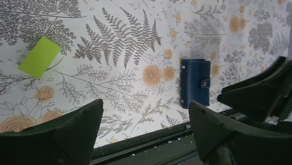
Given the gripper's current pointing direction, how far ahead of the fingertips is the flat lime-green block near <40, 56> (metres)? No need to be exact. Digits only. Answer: 0.06
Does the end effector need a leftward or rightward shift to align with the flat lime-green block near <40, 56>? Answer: left
